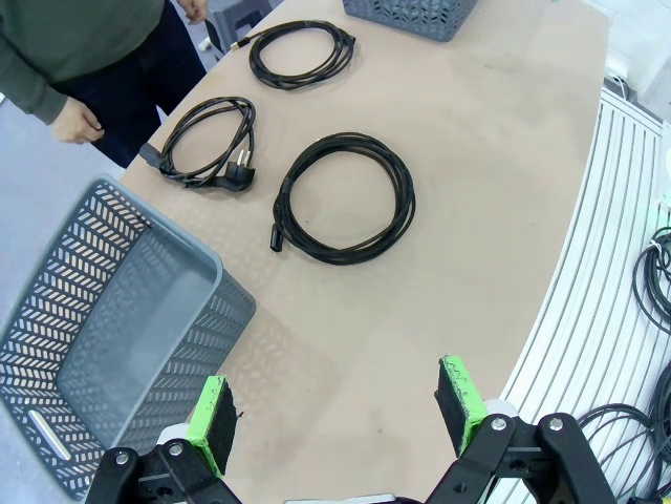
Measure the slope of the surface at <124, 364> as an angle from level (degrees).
0°.
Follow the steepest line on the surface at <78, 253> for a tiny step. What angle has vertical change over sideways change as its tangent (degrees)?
87°.
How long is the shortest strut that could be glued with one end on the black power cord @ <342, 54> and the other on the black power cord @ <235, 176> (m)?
0.04 m.
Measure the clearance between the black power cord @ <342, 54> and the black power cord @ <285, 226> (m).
0.11 m.
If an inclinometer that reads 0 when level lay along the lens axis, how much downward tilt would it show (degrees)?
70°.
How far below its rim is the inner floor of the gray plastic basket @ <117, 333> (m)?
0.12 m.
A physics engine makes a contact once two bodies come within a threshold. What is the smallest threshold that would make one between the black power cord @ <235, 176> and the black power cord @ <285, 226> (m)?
0.04 m.
